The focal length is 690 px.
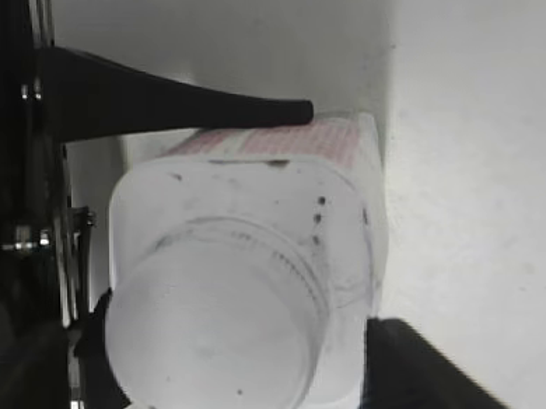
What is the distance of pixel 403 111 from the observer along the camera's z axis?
21.9 cm

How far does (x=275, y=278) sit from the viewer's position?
0.117 meters

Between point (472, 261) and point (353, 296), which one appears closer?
point (353, 296)

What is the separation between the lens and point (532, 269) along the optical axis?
230mm

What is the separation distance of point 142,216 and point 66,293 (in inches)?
2.76

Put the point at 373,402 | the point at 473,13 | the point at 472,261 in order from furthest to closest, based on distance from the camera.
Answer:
the point at 472,261
the point at 473,13
the point at 373,402

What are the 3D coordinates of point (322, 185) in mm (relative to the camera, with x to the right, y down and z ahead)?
(10, -4, 135)

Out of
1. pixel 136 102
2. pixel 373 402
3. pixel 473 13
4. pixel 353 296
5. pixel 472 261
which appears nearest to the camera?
pixel 373 402

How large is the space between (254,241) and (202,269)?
0.036 feet

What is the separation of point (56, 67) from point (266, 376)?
0.093m

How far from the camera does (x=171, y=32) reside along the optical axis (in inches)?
8.70

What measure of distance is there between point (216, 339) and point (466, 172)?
0.430 feet

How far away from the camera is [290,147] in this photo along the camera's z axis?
148 mm

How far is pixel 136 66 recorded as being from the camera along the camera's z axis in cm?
22.7

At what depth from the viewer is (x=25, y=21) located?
17.5cm

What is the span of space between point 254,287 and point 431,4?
12.6 cm

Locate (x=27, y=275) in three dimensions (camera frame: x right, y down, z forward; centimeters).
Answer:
(-6.5, 1.9, 17.9)

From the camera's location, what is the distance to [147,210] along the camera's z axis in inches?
5.47

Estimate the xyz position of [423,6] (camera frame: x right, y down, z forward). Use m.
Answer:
(0.044, -0.058, 0.207)

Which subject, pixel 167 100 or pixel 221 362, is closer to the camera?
pixel 221 362

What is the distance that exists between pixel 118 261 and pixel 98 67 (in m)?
0.052

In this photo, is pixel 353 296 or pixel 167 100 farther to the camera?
pixel 167 100

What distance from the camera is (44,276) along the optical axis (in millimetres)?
188
